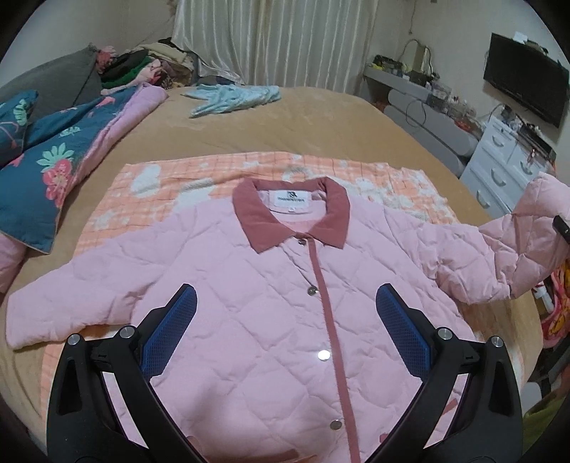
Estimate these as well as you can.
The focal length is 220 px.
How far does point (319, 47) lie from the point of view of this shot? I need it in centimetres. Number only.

184.7

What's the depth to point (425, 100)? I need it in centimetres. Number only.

154.4

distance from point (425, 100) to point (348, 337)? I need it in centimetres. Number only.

228.0

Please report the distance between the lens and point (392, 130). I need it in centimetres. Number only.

92.9

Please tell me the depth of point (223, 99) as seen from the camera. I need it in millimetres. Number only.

887

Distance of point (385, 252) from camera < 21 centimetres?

No.

